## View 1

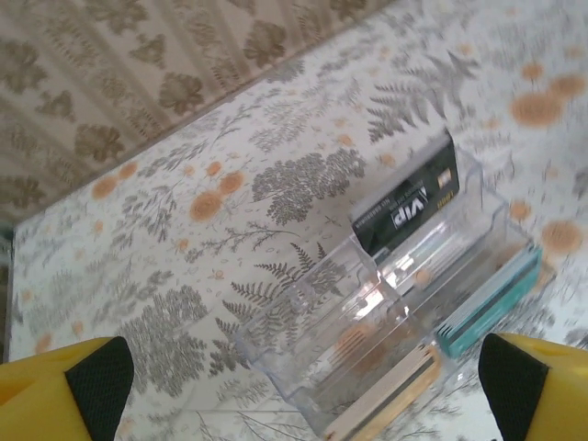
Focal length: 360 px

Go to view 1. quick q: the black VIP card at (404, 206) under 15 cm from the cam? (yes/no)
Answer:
No.
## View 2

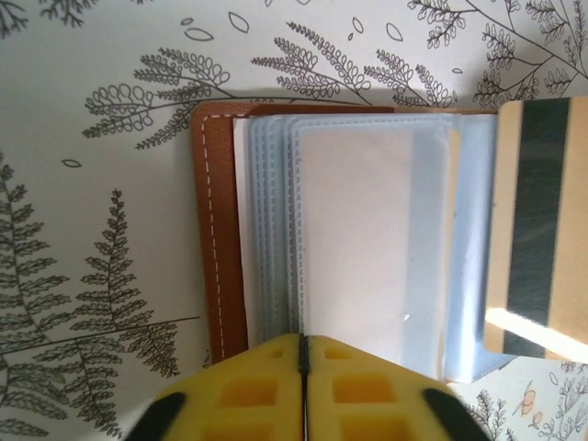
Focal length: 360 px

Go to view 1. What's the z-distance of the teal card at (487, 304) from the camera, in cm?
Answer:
Close to 24.0 cm.
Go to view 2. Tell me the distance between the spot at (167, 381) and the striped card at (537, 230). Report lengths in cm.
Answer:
Somewhere around 11.4 cm.
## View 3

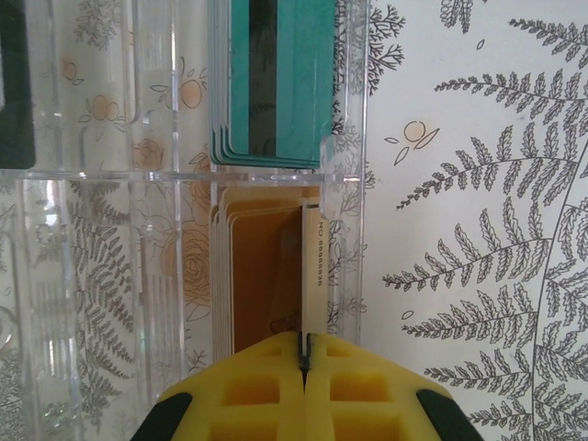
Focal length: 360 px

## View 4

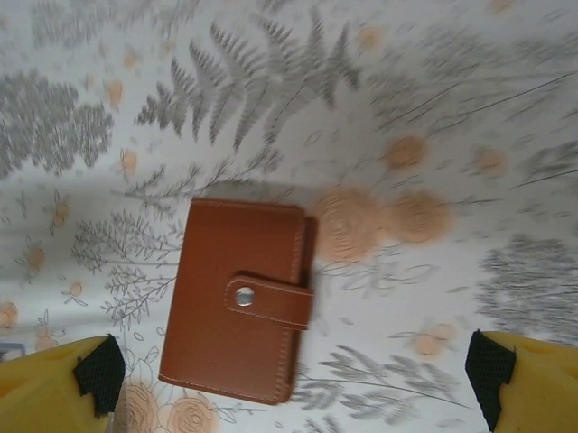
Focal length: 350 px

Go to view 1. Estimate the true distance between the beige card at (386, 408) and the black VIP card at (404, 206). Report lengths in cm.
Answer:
roughly 13.4 cm
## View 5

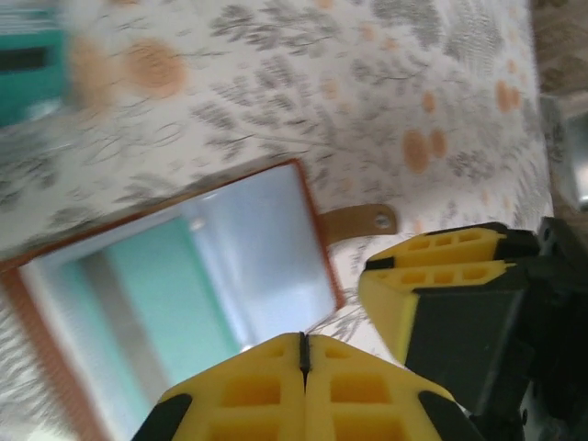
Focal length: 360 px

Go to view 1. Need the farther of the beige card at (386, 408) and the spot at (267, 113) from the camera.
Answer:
I think the spot at (267, 113).
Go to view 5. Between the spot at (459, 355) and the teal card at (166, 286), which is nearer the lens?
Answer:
The spot at (459, 355) is closer to the camera.
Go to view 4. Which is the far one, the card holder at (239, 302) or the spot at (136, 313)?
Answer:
The spot at (136, 313) is further away.
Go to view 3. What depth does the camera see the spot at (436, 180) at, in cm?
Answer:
12.7 cm or so.
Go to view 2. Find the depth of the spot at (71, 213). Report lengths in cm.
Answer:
Roughly 7.6 cm from the viewpoint.
